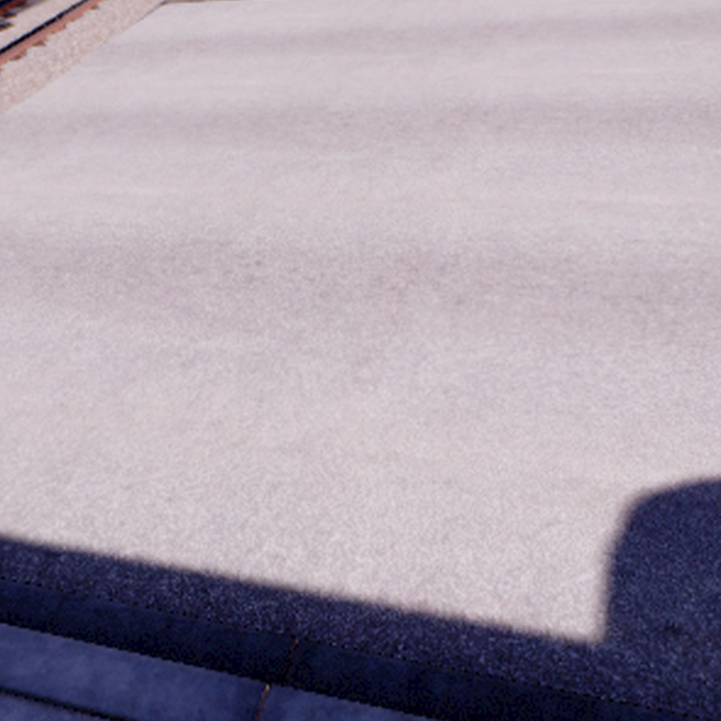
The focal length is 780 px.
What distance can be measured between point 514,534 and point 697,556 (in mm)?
888

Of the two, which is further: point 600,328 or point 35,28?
point 35,28

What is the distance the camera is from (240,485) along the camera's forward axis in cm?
468

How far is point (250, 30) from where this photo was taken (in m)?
14.1

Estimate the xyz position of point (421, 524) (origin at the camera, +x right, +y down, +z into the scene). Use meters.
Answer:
(0.31, 0.93, 4.40)

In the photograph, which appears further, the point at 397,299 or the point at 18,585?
the point at 397,299

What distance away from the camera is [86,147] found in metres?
9.83

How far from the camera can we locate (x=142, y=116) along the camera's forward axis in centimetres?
1070

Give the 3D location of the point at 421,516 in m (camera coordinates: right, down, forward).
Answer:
(0.32, 0.90, 4.45)

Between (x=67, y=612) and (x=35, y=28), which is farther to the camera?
(x=35, y=28)

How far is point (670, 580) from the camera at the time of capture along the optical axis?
408cm

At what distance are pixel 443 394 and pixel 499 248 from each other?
213 cm

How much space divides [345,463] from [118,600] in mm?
1610

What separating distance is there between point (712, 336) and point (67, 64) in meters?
11.4

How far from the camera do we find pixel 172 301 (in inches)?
258

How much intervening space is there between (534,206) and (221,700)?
5.72 meters

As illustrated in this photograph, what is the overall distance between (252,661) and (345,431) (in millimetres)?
1828

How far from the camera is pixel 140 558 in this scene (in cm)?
421

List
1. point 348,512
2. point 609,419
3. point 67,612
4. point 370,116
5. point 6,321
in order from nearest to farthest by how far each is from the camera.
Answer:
point 67,612 → point 348,512 → point 609,419 → point 6,321 → point 370,116

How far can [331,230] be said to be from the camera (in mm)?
7490

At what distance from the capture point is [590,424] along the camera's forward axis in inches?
200

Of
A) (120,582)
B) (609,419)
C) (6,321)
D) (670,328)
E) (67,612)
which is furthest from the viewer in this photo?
(6,321)

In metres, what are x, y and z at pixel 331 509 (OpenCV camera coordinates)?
(-0.19, 0.88, 4.51)
